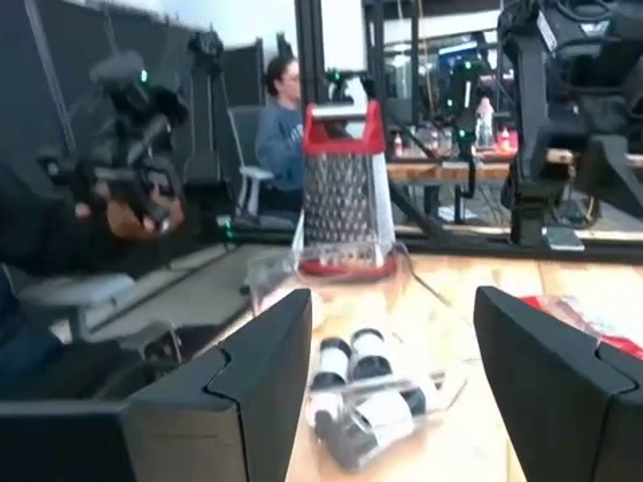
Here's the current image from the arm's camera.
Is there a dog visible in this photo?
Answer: No, there is no dog visible in this photo.
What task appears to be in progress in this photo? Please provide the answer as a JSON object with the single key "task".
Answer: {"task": "using a gripper to handle objects on a wooden tabletop"}
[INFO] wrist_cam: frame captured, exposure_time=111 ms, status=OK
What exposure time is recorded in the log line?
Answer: 111 ms
Between the grater located at x=342, y=201 and pixel x=269, y=379, what's closest to the camera?
Answer: pixel x=269, y=379
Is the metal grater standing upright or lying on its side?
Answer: The grater is standing upright.
